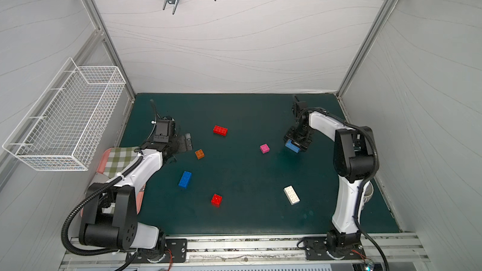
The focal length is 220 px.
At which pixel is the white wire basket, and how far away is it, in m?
(57, 132), 0.678 m
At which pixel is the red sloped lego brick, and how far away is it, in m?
(222, 131), 1.068 m
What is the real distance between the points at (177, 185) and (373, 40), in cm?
107.3
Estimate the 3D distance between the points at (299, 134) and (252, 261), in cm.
48.1
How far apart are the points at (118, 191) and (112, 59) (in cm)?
79.0
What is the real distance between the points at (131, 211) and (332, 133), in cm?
55.3
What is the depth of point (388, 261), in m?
0.720
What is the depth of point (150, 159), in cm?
58.2
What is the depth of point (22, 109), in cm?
60.1
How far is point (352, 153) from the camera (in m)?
0.570
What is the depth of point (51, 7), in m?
0.700
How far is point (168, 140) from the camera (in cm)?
70.9
